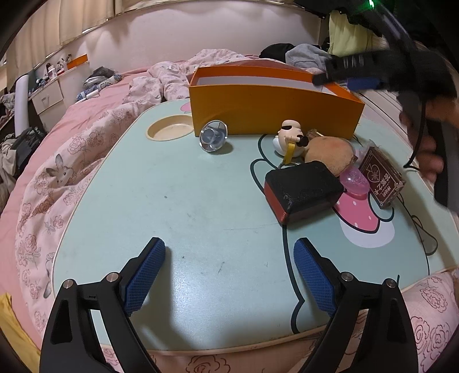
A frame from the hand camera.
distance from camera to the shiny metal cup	17.5 centimetres
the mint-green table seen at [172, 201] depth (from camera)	14.7 centimetres
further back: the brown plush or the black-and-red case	The brown plush
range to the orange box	18.1 centimetres
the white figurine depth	15.9 centimetres
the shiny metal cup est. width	2.9 centimetres
